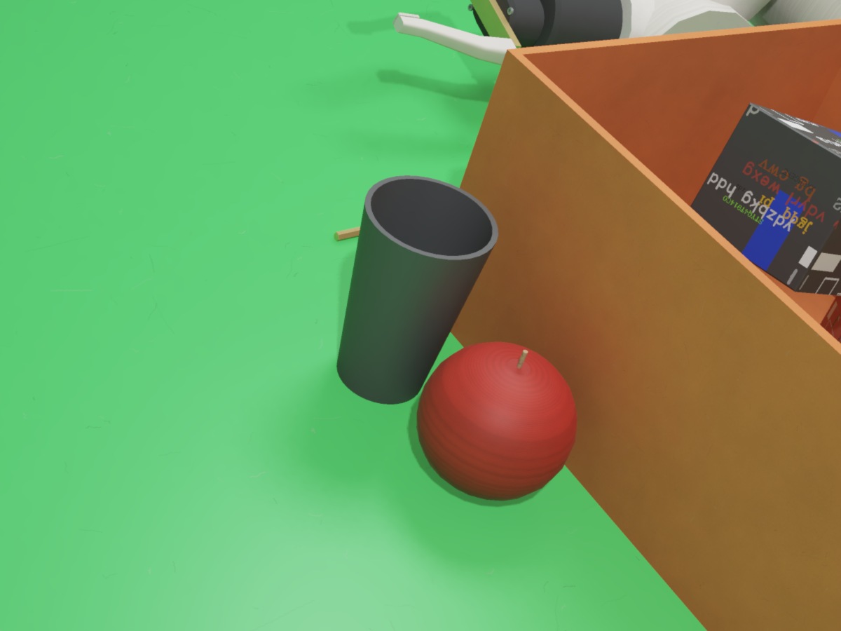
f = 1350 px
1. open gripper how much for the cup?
5.9 cm
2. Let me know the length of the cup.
12.1 cm
